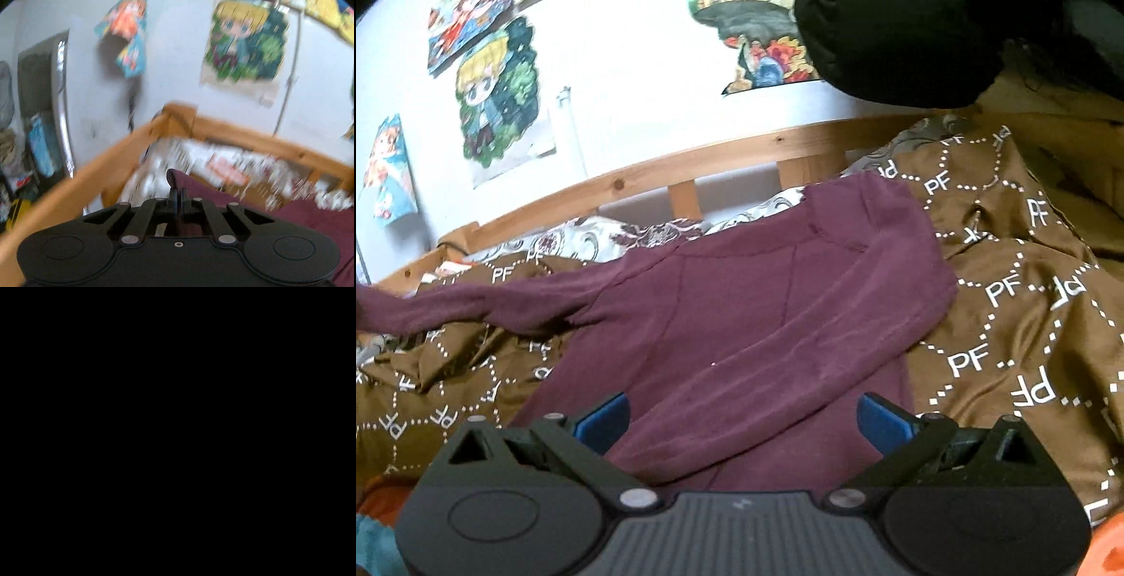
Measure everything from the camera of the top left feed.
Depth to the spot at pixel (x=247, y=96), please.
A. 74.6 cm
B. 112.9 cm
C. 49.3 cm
C.
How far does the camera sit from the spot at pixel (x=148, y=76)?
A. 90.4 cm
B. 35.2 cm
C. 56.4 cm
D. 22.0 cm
C.
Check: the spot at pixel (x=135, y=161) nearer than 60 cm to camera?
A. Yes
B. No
A.
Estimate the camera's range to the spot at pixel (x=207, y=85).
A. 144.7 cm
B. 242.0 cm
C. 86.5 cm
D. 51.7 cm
D.
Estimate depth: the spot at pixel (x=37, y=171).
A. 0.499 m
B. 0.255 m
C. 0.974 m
C.
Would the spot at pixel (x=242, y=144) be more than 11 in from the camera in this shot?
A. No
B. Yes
B.
